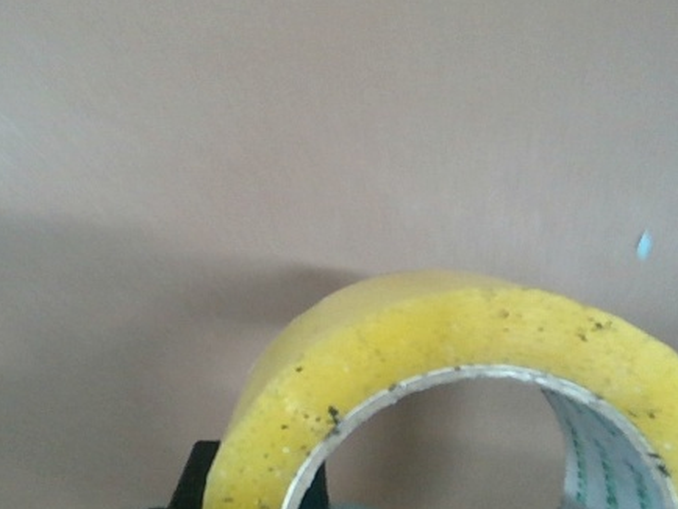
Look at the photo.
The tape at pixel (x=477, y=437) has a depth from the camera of 239 millimetres.
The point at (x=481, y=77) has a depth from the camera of 236 millimetres.
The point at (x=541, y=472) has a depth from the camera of 241 millimetres.
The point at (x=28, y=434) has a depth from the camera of 226 millimetres.
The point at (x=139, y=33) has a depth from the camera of 225 millimetres.
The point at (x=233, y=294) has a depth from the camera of 231 millimetres.
